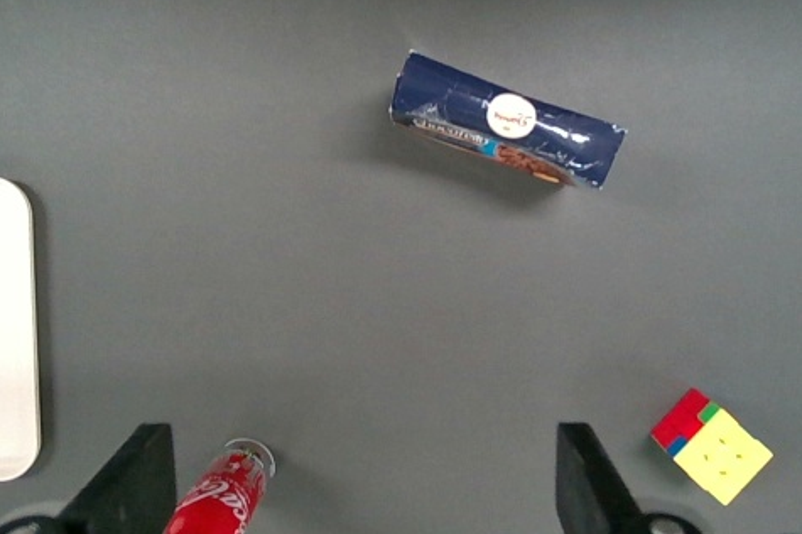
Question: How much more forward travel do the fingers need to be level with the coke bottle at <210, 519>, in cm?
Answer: around 27 cm

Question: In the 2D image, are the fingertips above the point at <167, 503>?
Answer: yes

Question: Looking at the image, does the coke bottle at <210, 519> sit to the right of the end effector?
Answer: no

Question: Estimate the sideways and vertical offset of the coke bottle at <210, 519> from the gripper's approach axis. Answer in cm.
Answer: 12 cm to the left and 20 cm down

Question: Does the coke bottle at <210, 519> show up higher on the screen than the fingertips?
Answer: no

